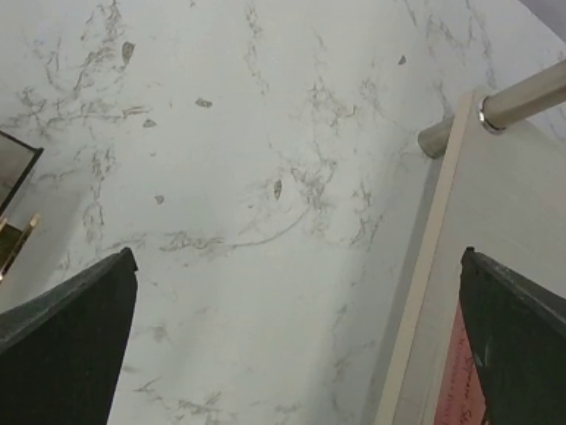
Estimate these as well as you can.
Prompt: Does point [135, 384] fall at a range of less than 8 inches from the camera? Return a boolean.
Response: false

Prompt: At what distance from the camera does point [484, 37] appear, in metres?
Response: Point [484, 37] has a depth from the camera of 0.535 metres.

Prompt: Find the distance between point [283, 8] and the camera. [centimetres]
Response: The range from the camera to point [283, 8] is 42.4 centimetres.

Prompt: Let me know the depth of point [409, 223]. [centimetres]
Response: The range from the camera to point [409, 223] is 43.2 centimetres.

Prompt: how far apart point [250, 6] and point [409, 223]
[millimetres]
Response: Point [250, 6] and point [409, 223] sit about 199 millimetres from each other.

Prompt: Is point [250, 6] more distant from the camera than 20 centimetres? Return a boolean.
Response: true

